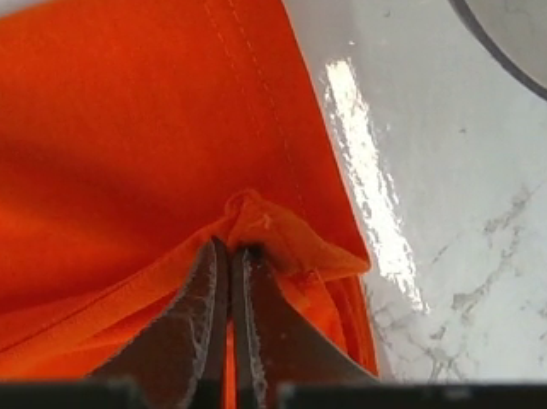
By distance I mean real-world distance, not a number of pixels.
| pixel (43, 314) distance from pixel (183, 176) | 5.6 cm |
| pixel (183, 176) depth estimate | 18.0 cm |
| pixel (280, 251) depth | 16.6 cm |
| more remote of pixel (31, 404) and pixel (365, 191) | Pixel (365, 191) |
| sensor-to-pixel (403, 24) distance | 17.7 cm |
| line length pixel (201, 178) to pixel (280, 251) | 3.2 cm |
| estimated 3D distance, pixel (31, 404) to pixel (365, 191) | 16.2 cm |
